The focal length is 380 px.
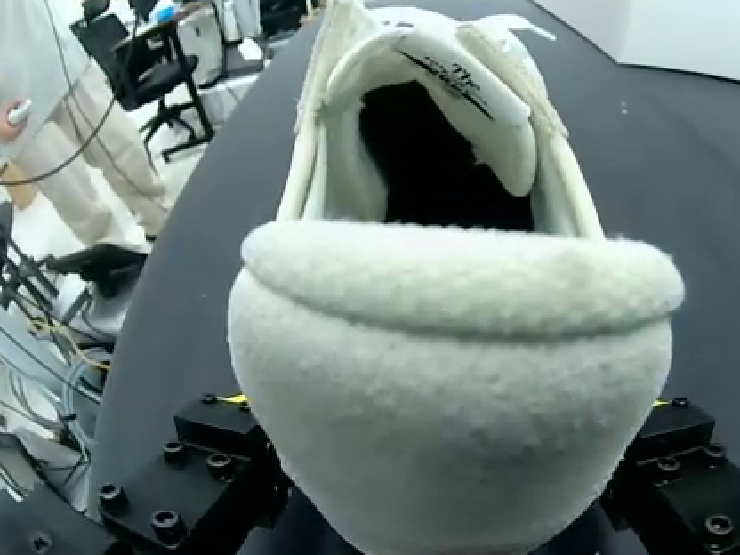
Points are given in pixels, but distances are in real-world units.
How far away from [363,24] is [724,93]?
17.66 inches

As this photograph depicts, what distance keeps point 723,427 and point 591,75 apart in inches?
12.77

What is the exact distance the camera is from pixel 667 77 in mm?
267

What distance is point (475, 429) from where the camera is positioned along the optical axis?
40 millimetres

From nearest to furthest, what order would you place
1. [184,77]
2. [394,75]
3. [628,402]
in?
1. [628,402]
2. [394,75]
3. [184,77]

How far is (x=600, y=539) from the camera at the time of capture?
0.09 m

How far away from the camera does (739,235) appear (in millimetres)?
140

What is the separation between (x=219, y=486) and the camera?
2.41 inches

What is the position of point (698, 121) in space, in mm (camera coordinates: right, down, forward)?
(279, -134, 212)

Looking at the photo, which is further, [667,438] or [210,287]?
[210,287]

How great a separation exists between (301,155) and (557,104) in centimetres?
25.0

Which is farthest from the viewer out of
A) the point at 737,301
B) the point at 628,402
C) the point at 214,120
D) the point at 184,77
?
the point at 214,120

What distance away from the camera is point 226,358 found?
16.2 centimetres

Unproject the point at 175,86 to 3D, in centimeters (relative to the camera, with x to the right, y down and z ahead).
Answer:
(-113.9, -99.8, 169.7)

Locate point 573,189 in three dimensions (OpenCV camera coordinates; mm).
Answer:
(45, -19, 73)

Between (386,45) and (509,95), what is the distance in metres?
0.03

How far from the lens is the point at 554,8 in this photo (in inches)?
15.91

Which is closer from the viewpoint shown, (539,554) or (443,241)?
(443,241)

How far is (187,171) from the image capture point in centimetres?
174.4

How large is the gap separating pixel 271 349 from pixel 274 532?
11.0 centimetres

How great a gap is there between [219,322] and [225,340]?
0.038ft

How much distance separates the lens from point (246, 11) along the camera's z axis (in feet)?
5.26

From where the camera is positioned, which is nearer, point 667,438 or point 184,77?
point 667,438
